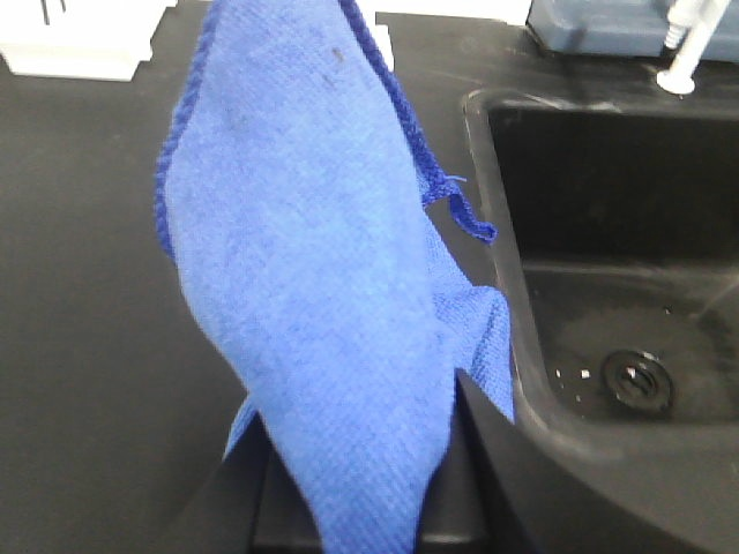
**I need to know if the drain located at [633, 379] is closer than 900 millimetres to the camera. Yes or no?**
Yes.

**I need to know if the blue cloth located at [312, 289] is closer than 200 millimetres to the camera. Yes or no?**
Yes.

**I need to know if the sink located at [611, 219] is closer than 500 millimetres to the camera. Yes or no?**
No.

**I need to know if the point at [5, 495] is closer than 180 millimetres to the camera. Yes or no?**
No.

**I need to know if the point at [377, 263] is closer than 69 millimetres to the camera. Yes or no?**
No.

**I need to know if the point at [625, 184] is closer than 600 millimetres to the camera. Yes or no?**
No.

